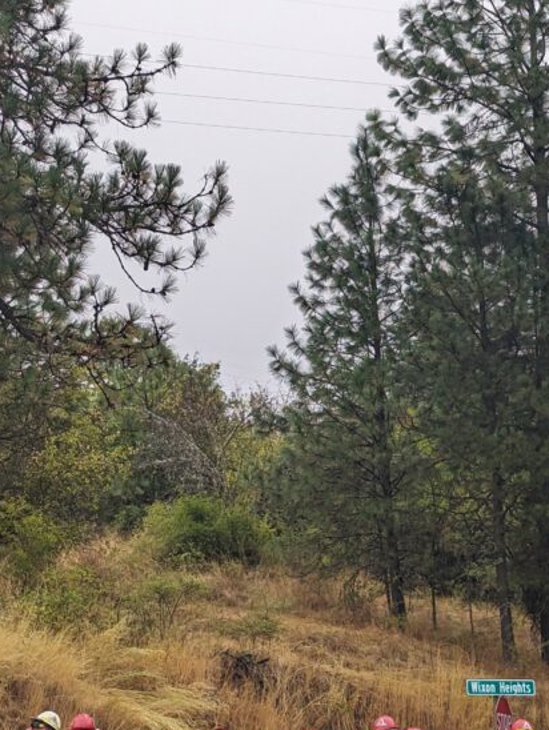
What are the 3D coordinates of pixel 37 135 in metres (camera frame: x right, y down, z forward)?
(-2.61, -2.53, 17.98)

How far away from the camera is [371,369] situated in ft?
97.2

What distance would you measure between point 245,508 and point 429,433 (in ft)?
22.1

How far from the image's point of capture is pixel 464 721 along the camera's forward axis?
80.0ft

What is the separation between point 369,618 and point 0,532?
7516 millimetres

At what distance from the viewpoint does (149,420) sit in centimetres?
3706

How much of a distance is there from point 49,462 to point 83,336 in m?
10.4

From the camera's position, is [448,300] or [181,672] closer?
[181,672]

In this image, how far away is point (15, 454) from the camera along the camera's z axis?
27.5 m

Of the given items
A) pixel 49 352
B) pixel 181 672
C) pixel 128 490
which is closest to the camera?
pixel 49 352

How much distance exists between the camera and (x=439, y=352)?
28.0 m

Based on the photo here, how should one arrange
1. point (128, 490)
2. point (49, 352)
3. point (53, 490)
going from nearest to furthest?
point (49, 352), point (53, 490), point (128, 490)

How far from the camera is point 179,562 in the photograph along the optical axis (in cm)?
3177

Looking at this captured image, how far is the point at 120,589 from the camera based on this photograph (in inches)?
1107

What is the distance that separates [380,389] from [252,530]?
202 inches

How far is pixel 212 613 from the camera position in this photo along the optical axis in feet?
91.7

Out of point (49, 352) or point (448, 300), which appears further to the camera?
point (448, 300)

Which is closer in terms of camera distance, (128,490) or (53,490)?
(53,490)

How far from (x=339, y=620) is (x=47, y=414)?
693 centimetres

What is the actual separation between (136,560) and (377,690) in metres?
8.53

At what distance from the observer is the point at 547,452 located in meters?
26.8

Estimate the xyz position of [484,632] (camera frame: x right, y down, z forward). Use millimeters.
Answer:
(4120, 5241, 31414)

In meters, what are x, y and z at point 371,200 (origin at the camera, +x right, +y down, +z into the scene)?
(1.81, -3.08, 30.44)
